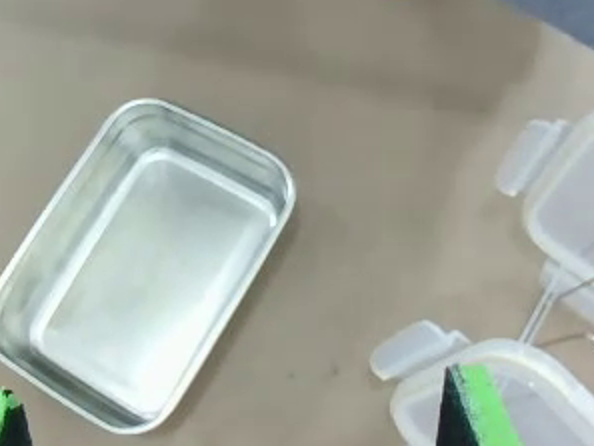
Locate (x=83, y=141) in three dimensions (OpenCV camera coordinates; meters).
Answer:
(-0.147, -0.057, 0.489)

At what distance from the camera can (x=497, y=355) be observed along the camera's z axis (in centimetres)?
29.3

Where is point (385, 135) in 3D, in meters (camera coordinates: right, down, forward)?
(0.060, -0.059, 0.491)

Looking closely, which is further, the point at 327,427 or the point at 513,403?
the point at 327,427

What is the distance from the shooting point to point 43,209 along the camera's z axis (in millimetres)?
473

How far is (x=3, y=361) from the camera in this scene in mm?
413

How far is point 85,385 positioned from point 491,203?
0.288 metres

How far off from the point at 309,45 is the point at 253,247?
155 mm

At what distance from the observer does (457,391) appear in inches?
5.03

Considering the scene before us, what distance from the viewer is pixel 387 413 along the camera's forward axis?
0.433 metres

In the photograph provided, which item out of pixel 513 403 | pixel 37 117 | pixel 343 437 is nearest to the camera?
pixel 513 403

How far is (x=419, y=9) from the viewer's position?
524mm

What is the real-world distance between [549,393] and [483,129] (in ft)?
0.827

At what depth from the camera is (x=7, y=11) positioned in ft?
1.718

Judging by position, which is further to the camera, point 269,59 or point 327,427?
point 269,59

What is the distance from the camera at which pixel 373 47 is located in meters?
0.513

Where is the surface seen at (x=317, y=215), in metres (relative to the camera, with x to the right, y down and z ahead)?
(0.013, -0.005, 0.473)

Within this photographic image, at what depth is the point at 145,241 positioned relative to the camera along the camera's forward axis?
466mm

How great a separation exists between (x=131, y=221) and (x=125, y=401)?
0.387ft

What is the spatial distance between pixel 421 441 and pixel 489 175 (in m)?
0.192

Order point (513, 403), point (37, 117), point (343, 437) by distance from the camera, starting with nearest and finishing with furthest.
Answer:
point (513, 403)
point (343, 437)
point (37, 117)

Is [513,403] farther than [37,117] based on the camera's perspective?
No

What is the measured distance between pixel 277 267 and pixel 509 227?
156mm
